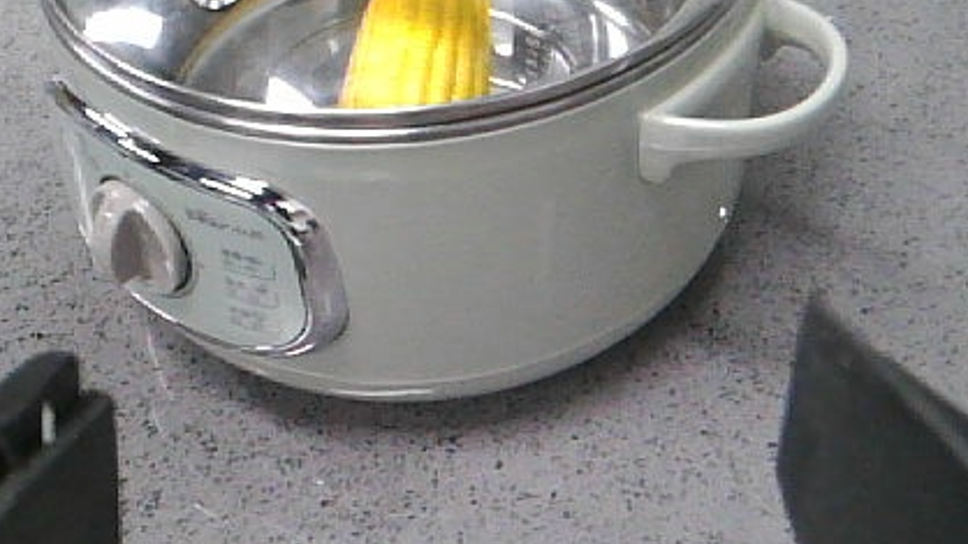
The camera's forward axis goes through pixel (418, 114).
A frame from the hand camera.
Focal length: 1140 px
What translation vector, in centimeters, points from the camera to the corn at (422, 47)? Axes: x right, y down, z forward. (0.1, -2.3, 39.0)
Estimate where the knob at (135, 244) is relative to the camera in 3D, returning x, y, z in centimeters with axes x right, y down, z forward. (-8.3, 3.8, 33.6)
